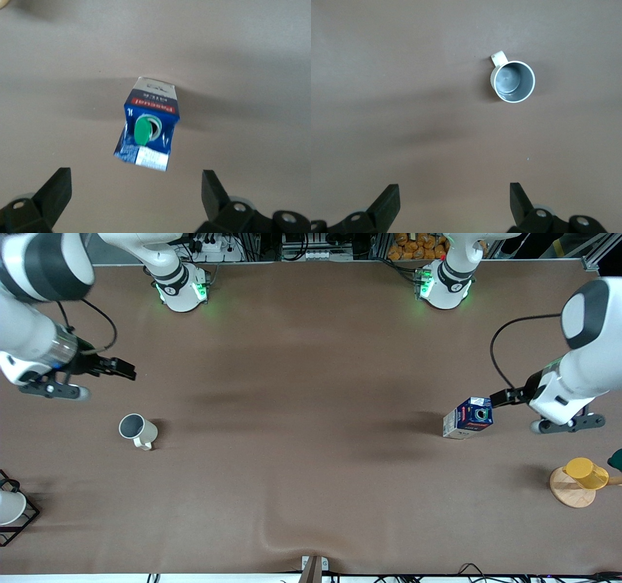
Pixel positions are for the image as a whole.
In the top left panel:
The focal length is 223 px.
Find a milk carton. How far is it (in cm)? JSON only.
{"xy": [149, 127], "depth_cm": 26.0}
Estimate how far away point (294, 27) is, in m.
0.414
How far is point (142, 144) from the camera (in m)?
0.261
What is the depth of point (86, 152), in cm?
50.7
